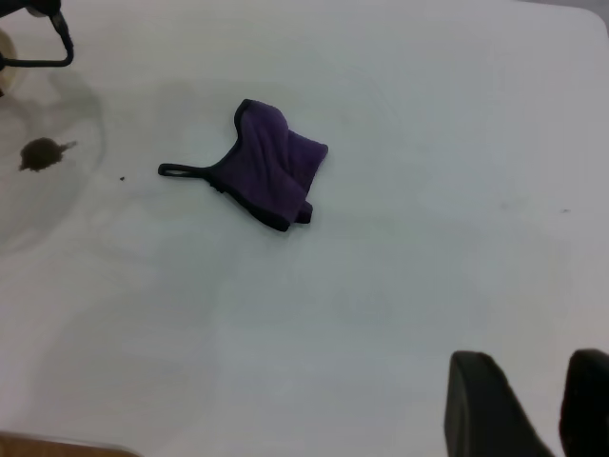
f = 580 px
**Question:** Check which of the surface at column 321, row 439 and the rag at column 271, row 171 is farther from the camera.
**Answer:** The rag at column 271, row 171

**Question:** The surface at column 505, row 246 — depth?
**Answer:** 54.2 centimeters

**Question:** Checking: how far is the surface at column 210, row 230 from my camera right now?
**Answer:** 54.1 centimeters

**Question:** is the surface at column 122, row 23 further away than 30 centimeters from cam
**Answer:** Yes

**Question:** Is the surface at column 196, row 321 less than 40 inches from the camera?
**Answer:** Yes

